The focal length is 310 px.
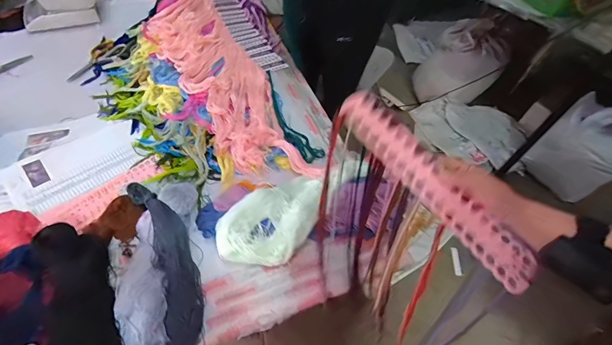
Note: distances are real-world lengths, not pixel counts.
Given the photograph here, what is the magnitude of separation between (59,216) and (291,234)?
1.655ft

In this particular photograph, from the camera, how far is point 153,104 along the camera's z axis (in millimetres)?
859

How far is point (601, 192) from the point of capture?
4.810 feet

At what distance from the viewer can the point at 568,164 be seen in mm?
1397

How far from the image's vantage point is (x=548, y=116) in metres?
1.637

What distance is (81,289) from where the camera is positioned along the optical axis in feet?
1.890

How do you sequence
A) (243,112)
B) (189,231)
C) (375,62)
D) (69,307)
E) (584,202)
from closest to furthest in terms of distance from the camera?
(69,307)
(189,231)
(243,112)
(375,62)
(584,202)

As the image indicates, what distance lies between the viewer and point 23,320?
52.5 centimetres

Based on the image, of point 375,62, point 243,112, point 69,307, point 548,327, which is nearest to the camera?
point 69,307

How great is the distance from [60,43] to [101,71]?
0.204 metres

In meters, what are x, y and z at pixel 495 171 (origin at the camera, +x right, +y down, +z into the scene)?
(0.934, -0.003, 1.525)

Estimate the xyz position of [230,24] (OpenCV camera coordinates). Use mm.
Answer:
(-278, -539, 1131)

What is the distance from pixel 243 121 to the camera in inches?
34.31

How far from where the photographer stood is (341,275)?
25.56 inches

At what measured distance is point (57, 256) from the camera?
1.858 ft

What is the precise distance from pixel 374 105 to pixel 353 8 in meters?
0.805

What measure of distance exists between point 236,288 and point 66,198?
43.6 centimetres

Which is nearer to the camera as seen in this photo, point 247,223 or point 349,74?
point 247,223

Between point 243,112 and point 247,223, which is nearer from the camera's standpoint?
point 247,223

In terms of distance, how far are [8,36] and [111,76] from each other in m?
0.410

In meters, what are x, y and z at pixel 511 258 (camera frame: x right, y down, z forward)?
(0.236, 0.098, 0.354)

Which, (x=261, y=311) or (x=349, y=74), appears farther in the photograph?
(x=349, y=74)

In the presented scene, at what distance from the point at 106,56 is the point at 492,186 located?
1.137 metres
